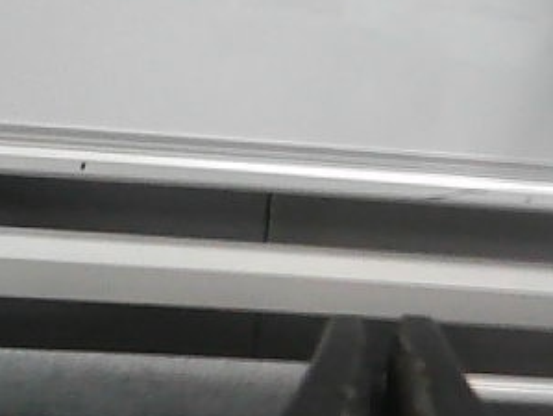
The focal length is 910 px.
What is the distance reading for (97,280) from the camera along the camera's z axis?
0.360 m

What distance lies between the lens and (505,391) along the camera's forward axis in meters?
0.405

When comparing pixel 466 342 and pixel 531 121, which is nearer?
pixel 531 121

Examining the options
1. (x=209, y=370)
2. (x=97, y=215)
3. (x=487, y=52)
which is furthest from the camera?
(x=209, y=370)

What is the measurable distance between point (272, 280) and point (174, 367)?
62mm

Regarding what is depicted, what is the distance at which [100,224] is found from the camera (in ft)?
1.193

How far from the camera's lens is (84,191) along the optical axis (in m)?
0.352

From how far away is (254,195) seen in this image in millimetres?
349

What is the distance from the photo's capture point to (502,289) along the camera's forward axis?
365 mm

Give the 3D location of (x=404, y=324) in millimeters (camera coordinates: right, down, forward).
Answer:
(15, 14, 110)

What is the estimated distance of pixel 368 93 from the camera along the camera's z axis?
12.77 inches

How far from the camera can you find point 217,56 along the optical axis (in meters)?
0.319

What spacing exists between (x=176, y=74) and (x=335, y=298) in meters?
0.111

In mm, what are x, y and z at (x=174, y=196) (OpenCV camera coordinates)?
(-38, -4, 351)

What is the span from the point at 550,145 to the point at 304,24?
104 mm

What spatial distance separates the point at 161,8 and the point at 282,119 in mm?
58

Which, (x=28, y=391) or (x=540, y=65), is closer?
(x=540, y=65)

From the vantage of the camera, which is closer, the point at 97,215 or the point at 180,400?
the point at 97,215

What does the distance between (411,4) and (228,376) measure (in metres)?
0.177

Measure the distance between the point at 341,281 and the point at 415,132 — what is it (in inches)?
2.73

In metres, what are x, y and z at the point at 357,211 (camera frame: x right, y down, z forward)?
(0.031, 0.002, 0.354)

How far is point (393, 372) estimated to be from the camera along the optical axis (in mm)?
99

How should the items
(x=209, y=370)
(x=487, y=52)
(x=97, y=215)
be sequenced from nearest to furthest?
1. (x=487, y=52)
2. (x=97, y=215)
3. (x=209, y=370)
